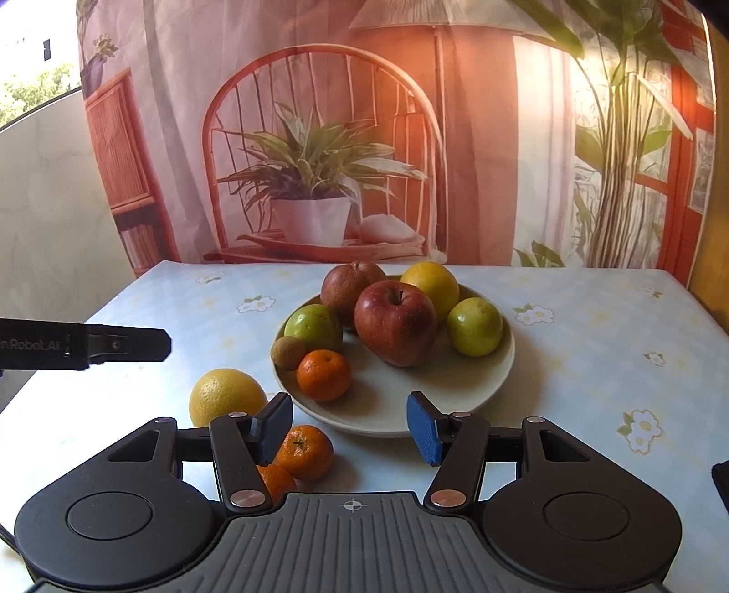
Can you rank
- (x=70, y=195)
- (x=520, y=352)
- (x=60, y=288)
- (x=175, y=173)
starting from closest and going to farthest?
(x=520, y=352)
(x=175, y=173)
(x=70, y=195)
(x=60, y=288)

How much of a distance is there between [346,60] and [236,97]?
7.42 inches

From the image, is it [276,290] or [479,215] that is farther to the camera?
[479,215]

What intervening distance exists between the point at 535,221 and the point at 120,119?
2.596 ft

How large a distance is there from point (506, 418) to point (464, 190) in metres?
0.362

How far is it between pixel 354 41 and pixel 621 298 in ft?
1.575

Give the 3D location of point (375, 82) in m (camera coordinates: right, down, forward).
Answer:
(0.037, -0.327, 0.391)

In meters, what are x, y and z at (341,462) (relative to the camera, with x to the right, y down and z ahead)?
(-0.005, 0.094, 0.210)

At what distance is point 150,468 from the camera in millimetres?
60

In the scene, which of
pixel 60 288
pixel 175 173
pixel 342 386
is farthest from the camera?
pixel 60 288

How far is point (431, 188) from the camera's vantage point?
46.9cm

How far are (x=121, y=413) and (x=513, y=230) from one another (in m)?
0.565

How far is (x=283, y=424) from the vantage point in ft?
0.388

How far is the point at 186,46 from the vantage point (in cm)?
39.2

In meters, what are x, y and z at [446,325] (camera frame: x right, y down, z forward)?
(0.080, 0.005, 0.274)

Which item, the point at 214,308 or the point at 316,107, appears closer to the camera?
the point at 214,308

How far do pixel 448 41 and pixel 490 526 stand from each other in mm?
507

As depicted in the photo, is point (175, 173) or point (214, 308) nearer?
point (214, 308)

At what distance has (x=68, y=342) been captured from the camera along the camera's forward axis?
0.102 meters

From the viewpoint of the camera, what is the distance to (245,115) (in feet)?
1.507

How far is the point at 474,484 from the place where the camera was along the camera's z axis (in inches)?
2.42

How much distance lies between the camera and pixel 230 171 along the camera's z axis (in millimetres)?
529

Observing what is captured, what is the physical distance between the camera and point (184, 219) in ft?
1.996
